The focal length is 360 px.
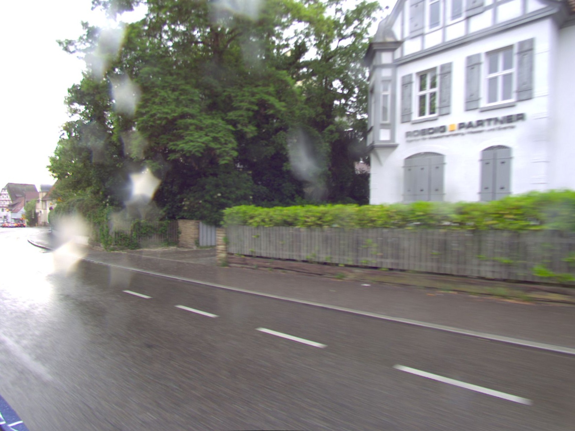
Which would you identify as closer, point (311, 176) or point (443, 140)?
point (443, 140)

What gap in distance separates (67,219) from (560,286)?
22675 millimetres

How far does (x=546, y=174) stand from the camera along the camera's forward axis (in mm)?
12245

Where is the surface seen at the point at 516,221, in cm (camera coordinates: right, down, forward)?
(376, 9, 609)

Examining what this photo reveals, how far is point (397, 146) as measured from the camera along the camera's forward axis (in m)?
16.1

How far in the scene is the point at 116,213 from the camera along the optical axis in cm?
1714

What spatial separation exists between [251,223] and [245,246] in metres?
0.65

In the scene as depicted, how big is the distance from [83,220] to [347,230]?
15061 millimetres

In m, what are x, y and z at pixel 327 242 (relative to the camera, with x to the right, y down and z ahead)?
(0.91, 0.60, 8.27)

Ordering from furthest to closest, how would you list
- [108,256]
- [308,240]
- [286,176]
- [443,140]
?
1. [286,176]
2. [443,140]
3. [108,256]
4. [308,240]

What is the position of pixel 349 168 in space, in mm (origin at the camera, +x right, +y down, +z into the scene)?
(3936, -2913, 23175)

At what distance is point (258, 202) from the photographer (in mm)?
18828

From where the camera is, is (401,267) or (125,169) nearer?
(401,267)

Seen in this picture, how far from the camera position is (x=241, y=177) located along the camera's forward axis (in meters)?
16.2

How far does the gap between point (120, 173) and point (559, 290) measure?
54.1ft

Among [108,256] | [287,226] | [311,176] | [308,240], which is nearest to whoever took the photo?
[308,240]

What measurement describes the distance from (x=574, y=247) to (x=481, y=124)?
9373 mm

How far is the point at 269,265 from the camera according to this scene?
9263 millimetres

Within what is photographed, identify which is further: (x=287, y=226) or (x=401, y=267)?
(x=287, y=226)

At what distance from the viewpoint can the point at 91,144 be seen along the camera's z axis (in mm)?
16072

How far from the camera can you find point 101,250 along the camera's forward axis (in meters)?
15.9

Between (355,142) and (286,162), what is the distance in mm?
6943

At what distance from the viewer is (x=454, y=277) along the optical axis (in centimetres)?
657
